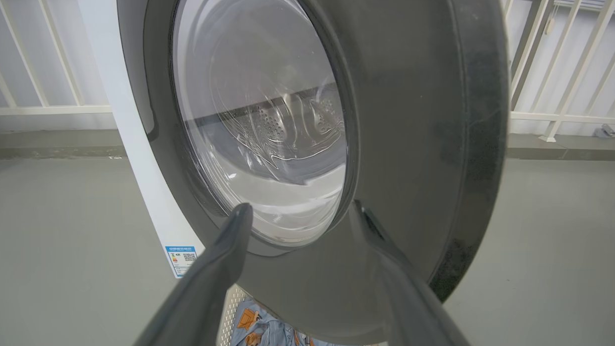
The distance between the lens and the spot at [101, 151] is 119 cm.
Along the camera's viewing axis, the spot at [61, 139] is 120 cm out.
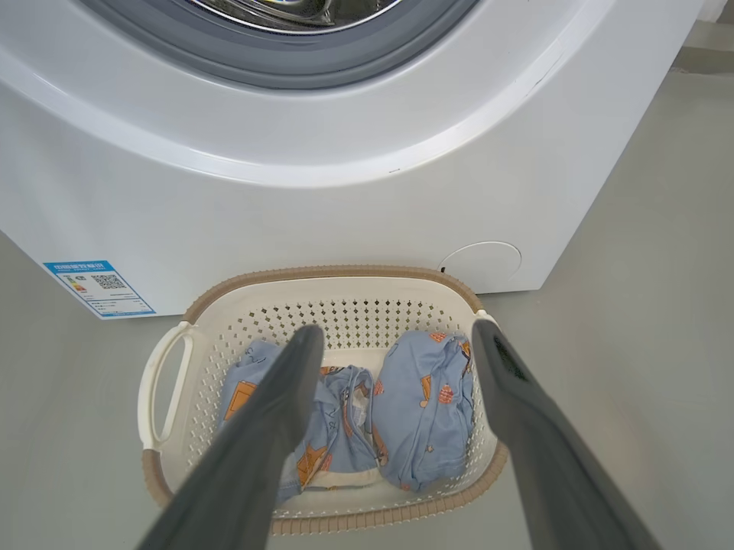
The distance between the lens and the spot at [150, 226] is 35 cm.
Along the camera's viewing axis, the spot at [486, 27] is 24 cm out.
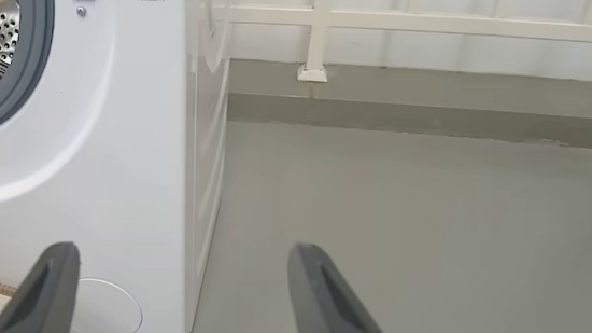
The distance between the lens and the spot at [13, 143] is 50 cm.
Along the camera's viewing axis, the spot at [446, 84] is 140 cm out.
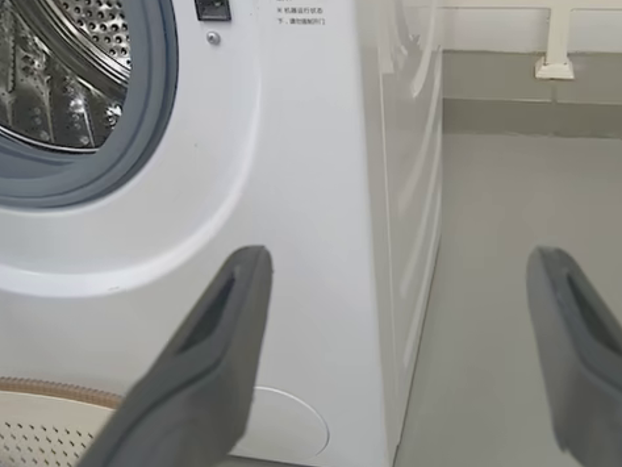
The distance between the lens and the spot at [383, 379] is 53 cm.
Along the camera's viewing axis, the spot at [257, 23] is 37 cm out.
